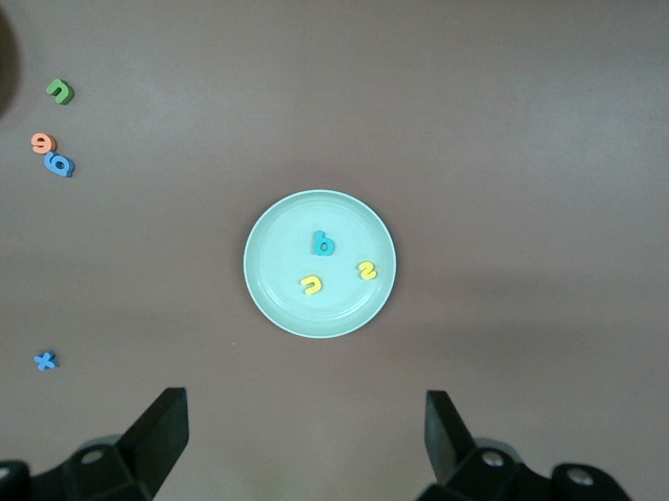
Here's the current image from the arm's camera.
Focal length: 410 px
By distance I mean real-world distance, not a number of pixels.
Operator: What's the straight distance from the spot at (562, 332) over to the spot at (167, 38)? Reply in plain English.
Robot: Straight line: 659 mm.
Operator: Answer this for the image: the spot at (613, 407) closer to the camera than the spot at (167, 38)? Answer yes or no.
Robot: No.
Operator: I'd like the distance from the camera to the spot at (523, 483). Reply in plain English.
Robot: Estimated at 99 mm.
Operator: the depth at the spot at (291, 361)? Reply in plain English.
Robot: Approximately 581 mm.
